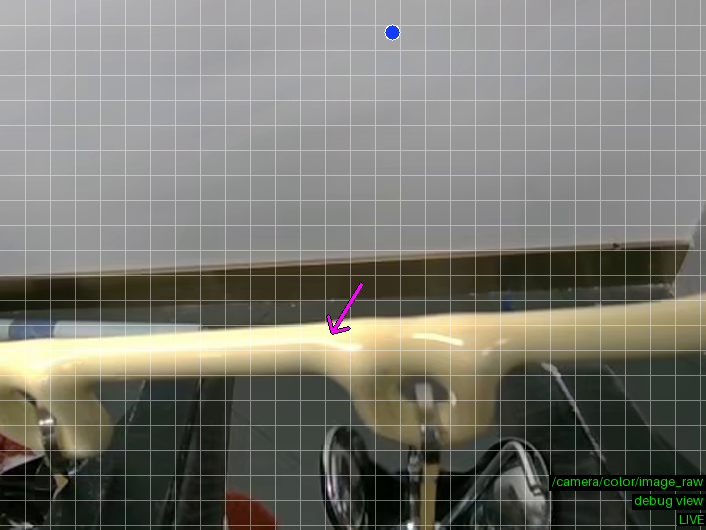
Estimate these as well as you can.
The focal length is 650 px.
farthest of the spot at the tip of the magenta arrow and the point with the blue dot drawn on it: The point with the blue dot drawn on it
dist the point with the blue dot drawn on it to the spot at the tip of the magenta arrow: 71.7 cm
